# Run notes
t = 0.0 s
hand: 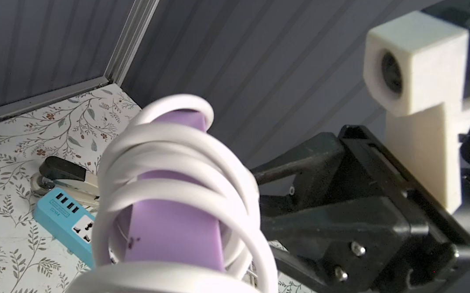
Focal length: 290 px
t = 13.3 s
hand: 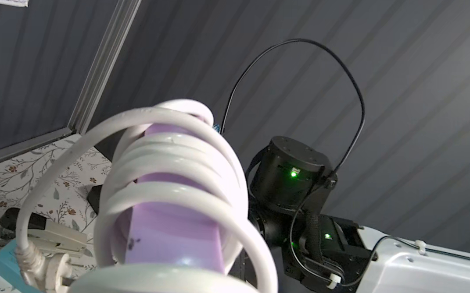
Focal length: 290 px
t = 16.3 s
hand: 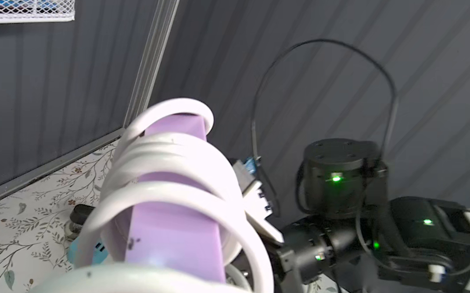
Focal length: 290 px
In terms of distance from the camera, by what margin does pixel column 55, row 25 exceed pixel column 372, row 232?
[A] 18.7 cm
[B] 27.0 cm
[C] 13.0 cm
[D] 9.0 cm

C

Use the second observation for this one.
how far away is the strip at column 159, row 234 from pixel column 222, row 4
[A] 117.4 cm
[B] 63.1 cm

B

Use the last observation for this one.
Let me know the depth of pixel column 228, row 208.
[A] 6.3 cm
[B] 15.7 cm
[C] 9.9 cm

C

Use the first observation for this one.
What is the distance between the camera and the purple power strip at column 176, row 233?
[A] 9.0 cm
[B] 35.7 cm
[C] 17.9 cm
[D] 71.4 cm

A

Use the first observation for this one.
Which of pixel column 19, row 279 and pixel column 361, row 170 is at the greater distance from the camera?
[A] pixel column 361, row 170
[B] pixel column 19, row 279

B

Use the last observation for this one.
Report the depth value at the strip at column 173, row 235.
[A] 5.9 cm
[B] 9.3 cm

B

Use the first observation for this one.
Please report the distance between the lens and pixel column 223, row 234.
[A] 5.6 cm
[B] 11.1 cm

B

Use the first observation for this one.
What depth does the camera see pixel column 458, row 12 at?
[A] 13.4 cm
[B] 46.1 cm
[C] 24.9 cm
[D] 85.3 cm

A

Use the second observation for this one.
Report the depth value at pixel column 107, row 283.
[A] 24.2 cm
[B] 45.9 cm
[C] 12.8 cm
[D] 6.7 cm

D

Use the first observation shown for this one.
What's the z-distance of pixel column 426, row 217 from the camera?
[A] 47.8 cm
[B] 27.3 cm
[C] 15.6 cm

C

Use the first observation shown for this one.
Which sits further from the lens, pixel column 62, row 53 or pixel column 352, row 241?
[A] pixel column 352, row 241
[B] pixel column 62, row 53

B

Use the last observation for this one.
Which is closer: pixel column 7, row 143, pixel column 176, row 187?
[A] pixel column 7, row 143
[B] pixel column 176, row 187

B

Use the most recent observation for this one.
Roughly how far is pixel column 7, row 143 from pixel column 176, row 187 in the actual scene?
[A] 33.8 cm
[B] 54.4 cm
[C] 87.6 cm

B

